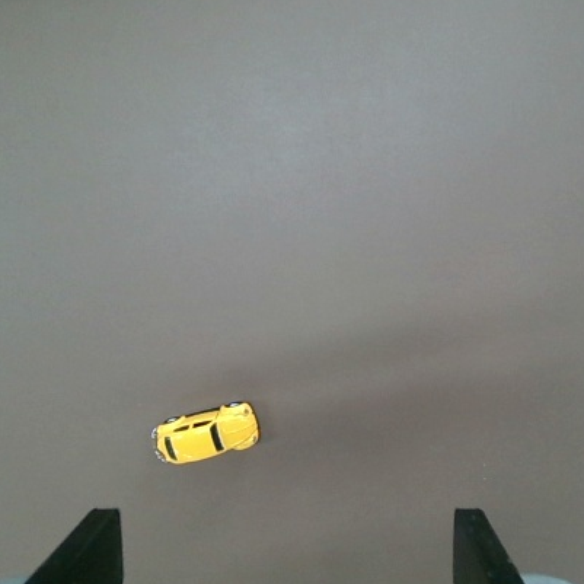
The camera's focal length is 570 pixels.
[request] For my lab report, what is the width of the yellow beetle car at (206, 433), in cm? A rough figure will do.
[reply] About 5 centimetres, judging by the image.
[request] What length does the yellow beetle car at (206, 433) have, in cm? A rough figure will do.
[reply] I'd put the yellow beetle car at (206, 433) at 11 centimetres.
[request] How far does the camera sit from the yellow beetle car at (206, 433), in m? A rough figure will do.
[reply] Close to 0.57 metres.
